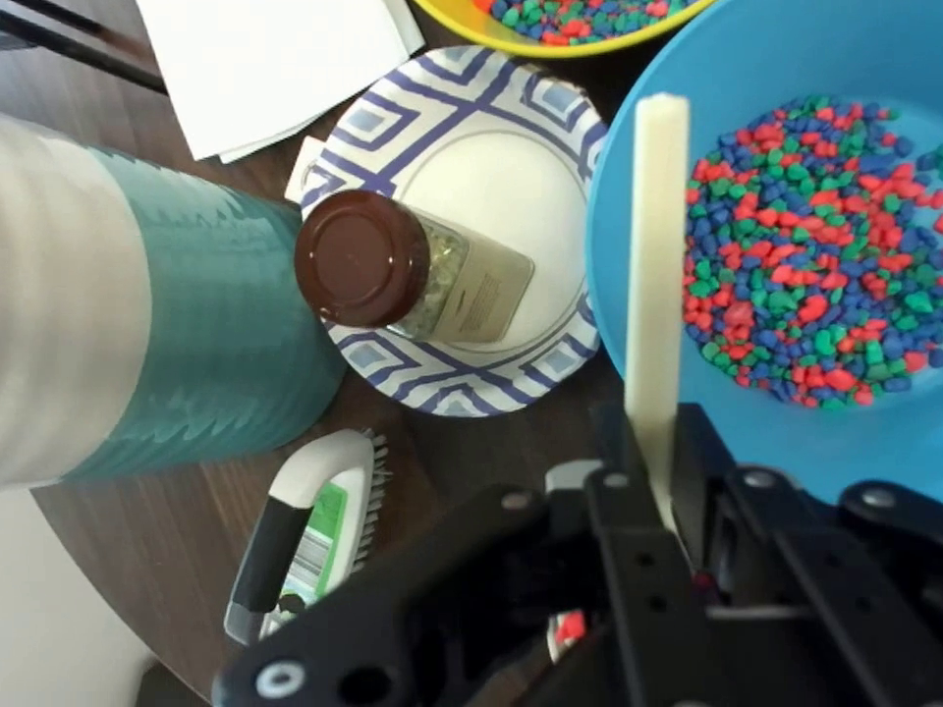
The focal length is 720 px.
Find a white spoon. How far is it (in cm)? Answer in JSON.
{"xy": [656, 265], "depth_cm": 15.0}
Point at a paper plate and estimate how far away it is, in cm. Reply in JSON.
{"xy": [517, 162], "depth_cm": 32.4}
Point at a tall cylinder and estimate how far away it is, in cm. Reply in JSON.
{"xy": [35, 296], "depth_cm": 20.5}
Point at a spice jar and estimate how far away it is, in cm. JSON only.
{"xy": [360, 258], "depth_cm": 23.0}
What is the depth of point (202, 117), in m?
0.36
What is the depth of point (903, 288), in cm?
26.8
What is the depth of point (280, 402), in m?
0.33
